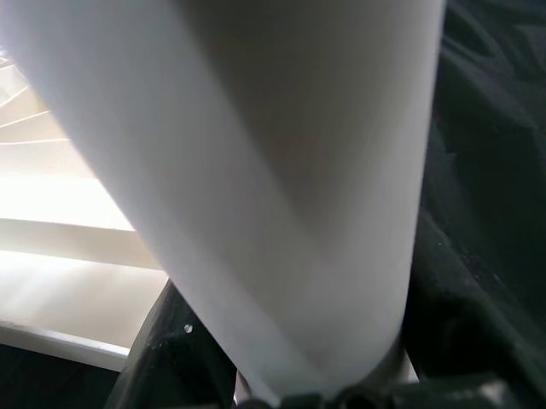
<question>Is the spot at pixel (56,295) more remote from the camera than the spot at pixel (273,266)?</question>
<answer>Yes.</answer>
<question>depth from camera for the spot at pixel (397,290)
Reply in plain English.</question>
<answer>Around 6.0 cm.</answer>
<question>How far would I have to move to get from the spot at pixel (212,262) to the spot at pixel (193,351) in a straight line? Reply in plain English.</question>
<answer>They're about 1.6 cm apart.</answer>
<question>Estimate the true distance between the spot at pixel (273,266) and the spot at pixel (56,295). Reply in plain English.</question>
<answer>The distance is about 19.3 cm.</answer>
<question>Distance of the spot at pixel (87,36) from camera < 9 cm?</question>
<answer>Yes.</answer>
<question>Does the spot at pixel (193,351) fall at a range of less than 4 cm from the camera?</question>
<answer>No.</answer>
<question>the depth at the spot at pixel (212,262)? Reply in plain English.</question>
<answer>Looks like 6.3 cm.</answer>
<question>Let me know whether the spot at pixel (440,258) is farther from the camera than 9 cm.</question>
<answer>No.</answer>
